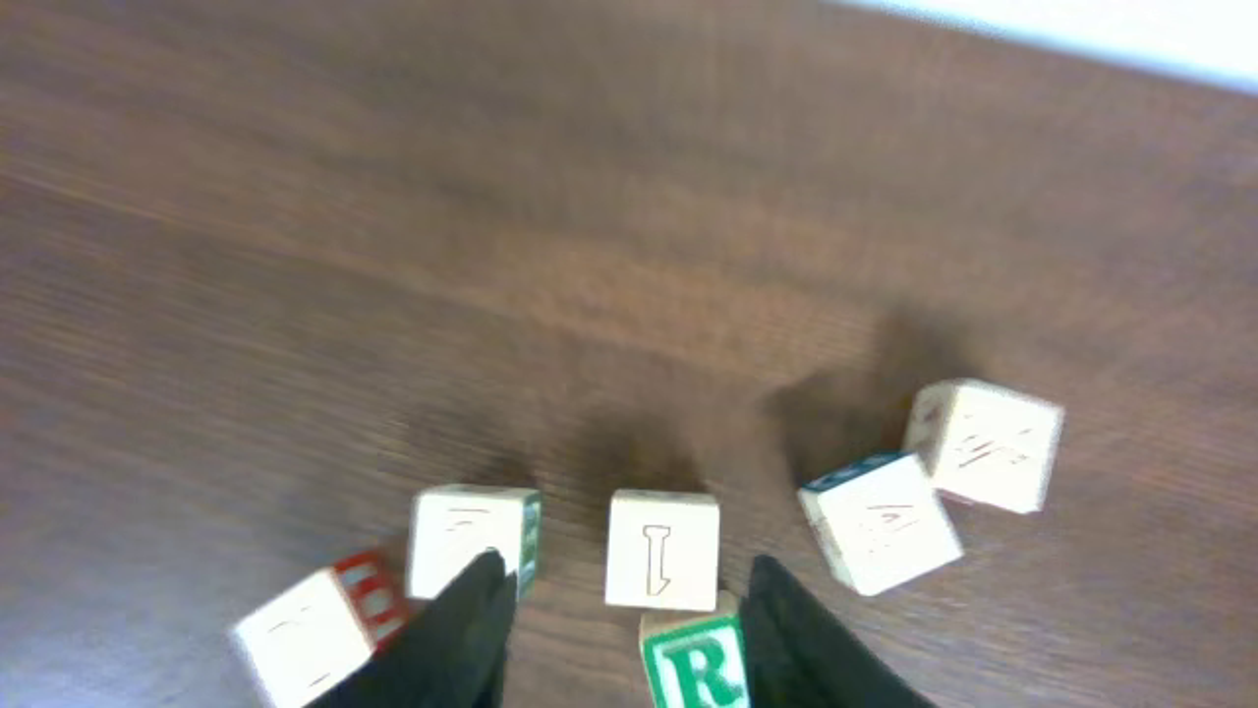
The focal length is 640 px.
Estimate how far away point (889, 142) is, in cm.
22.8
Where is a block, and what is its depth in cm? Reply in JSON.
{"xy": [985, 431], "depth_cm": 18.0}
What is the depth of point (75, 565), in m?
0.216
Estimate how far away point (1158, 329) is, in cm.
21.3
